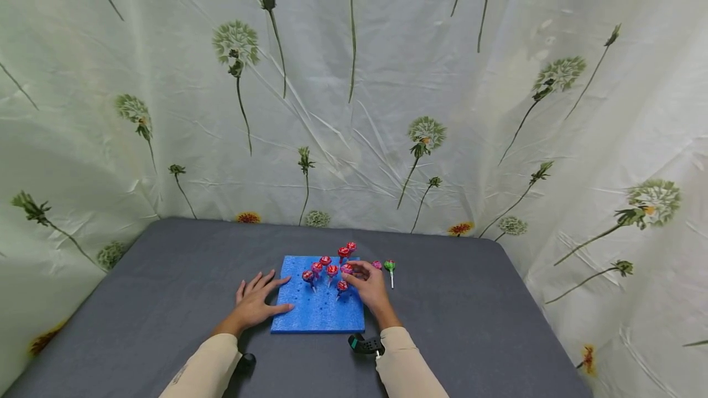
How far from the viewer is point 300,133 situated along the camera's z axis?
0.567m

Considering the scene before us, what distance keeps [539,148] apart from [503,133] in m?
0.111

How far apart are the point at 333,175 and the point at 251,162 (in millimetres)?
197

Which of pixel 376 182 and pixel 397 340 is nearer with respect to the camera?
pixel 397 340

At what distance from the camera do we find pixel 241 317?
0.467 metres

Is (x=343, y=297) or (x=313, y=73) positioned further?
(x=343, y=297)

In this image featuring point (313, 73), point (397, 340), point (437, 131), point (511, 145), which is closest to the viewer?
point (397, 340)

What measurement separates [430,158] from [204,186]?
1.849 ft

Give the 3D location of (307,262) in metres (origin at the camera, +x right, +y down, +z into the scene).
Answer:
(-0.125, 0.174, 0.642)

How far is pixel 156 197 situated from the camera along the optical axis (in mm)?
677

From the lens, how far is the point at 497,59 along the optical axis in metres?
0.473

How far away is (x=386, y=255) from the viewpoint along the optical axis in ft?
2.304

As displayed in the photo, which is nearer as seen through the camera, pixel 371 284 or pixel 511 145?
pixel 371 284

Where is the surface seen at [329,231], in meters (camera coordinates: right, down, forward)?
(-0.084, 0.104, 0.756)

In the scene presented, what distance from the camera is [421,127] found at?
56.5 cm

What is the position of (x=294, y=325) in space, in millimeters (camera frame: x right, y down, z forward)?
(-127, 279, 515)

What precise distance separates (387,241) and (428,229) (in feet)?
0.423

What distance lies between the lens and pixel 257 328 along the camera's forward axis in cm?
52.2

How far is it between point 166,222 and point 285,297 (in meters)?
0.429

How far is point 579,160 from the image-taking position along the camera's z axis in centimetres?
57.6

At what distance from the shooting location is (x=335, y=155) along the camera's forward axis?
0.606 m

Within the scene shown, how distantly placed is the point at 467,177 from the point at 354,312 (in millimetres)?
440

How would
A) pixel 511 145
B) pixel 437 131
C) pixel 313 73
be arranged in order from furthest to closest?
pixel 511 145
pixel 437 131
pixel 313 73
